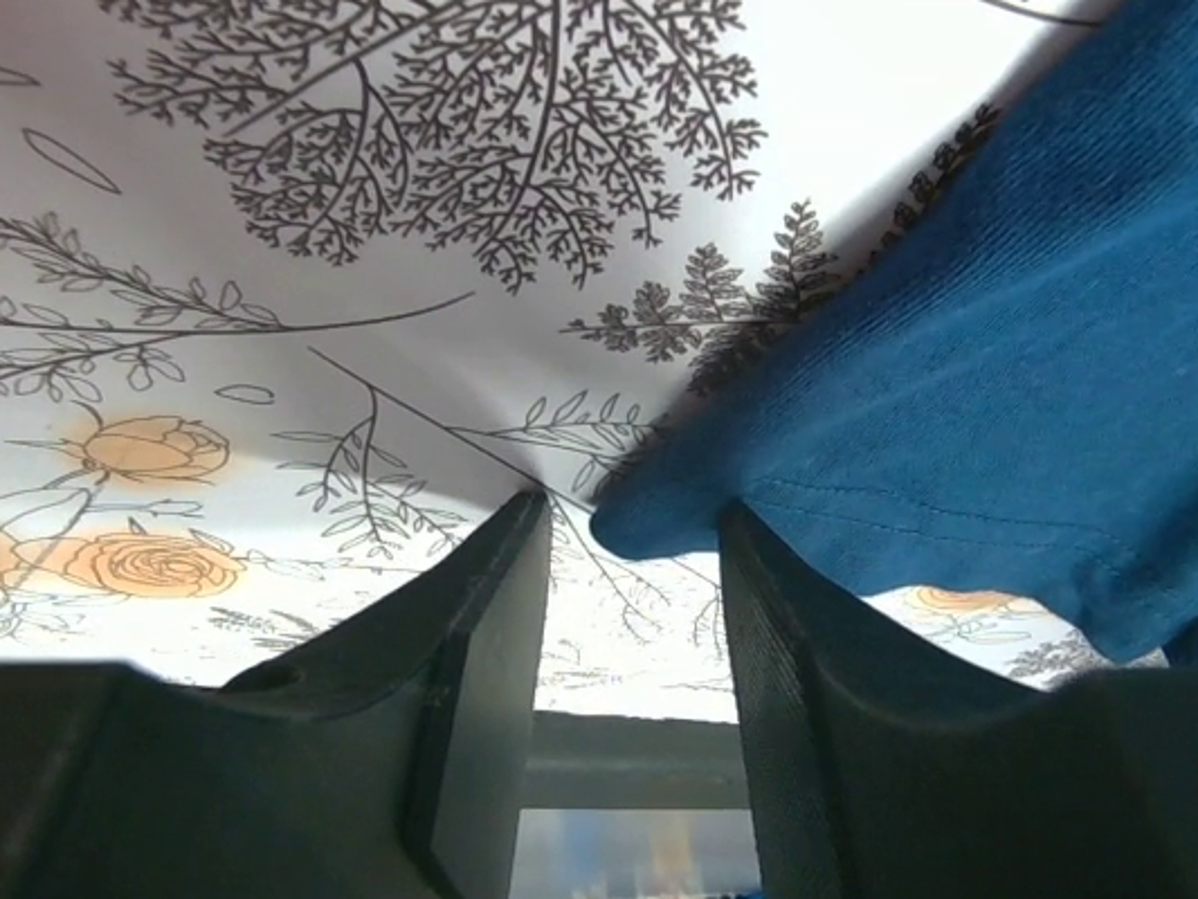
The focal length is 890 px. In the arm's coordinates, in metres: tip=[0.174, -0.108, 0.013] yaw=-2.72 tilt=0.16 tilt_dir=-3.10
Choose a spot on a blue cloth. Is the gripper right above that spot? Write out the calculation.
Blue cloth: at (1088, 398)
Going straight down, the gripper lands at: (626, 512)
Error right in the image ≈ 0.069 m
Error up in the image ≈ 0.027 m
Image right, in the arm's axes = (cos(yaw), sin(yaw)) = (cos(-2.72), sin(-2.72)) = (-0.912, -0.409)
Image up, in the arm's axes = (-sin(yaw), cos(yaw)) = (0.409, -0.912)
Move = error right × image right + error up × image up = 0.069 × (-0.912, -0.409) + 0.027 × (0.409, -0.912) = (-0.052, -0.053) m
New position = tip + move = (0.174, -0.108) + (-0.052, -0.053) = (0.122, -0.161) m
Distance to move = √((-0.052)² + (-0.053)²) = 0.074 m
Lined up (within 0.02 m)? 0.074 ≥ 0.02, so no
